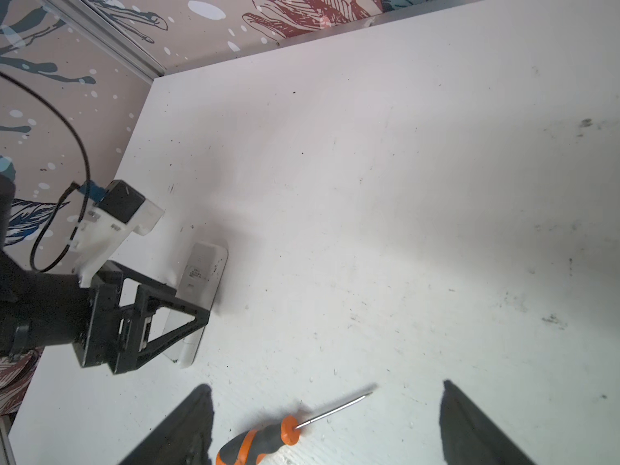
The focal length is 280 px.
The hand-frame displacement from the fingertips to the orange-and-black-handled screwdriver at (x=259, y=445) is 2.1 in left, 5.9 in down and 2.7 in forward.
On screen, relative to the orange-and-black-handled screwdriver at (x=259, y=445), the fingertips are higher.
